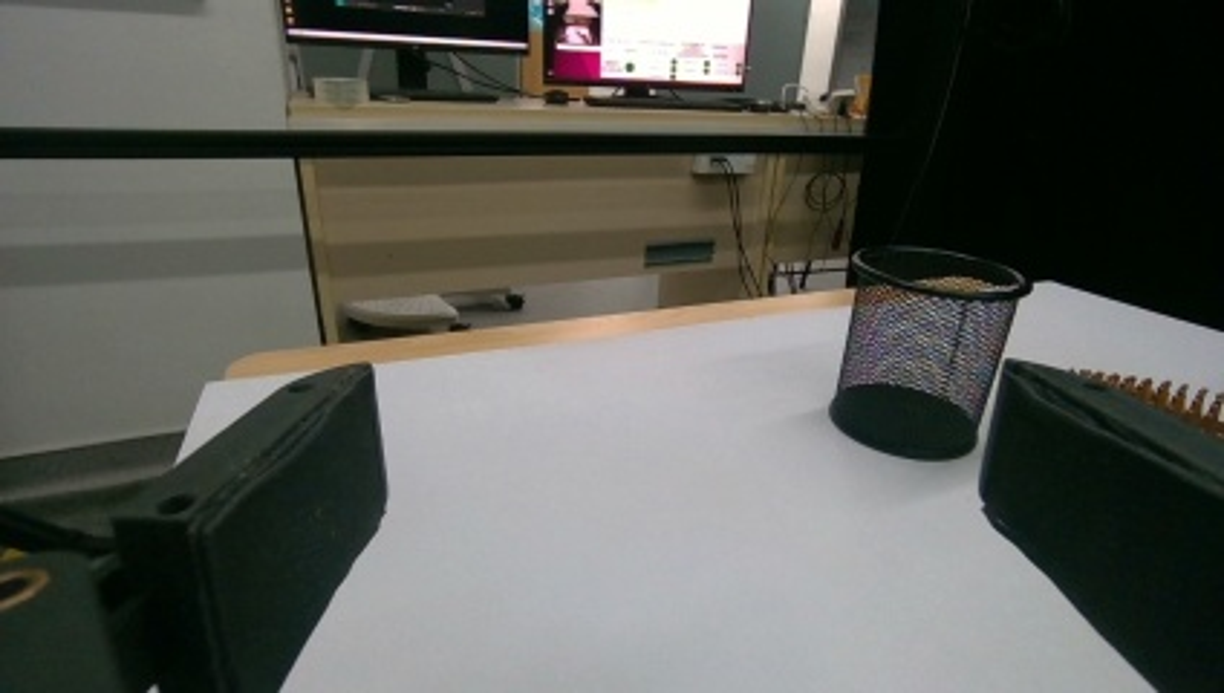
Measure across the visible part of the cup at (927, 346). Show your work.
True size: about 12.5 cm
Endpoints: (905, 457), (946, 253)
Apparent size = sqrt((946 - 905)^2 + (457 - 253)^2) = 208 px
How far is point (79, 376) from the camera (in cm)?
122.8
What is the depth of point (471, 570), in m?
0.25
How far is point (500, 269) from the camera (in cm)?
152.7
